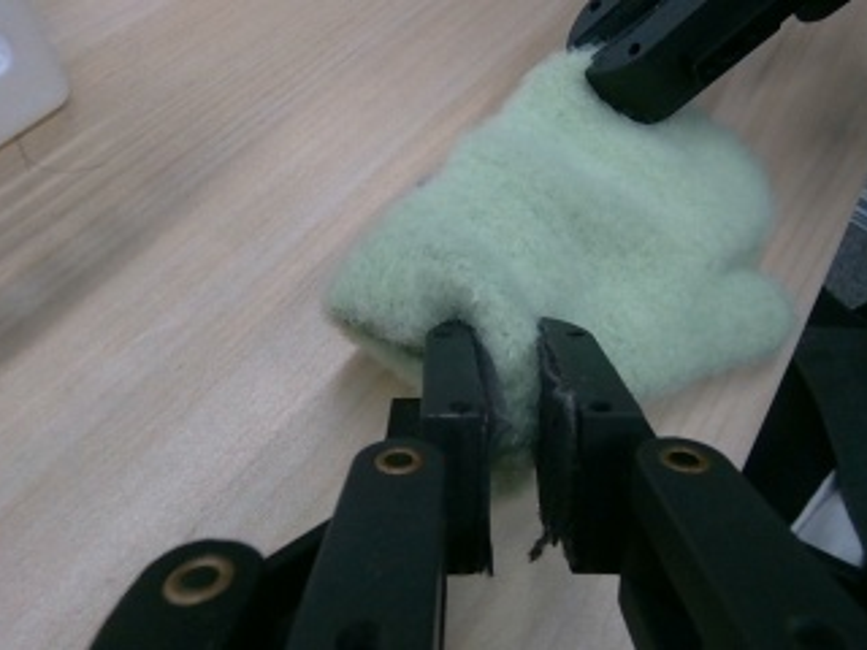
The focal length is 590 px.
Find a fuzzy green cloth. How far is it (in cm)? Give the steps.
Position in the image: (586, 220)
Endpoints: (455, 149), (687, 381)
Size in the image = sqrt((687 - 455)^2 + (381 - 149)^2) = 328 px
Physical size ≈ 6.1 cm
Depth = focal length * physical size / size in the image = 590 * 6.1 / 328 = 11.0 cm
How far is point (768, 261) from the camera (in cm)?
15.5
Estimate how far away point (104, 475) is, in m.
0.102
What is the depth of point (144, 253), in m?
0.125
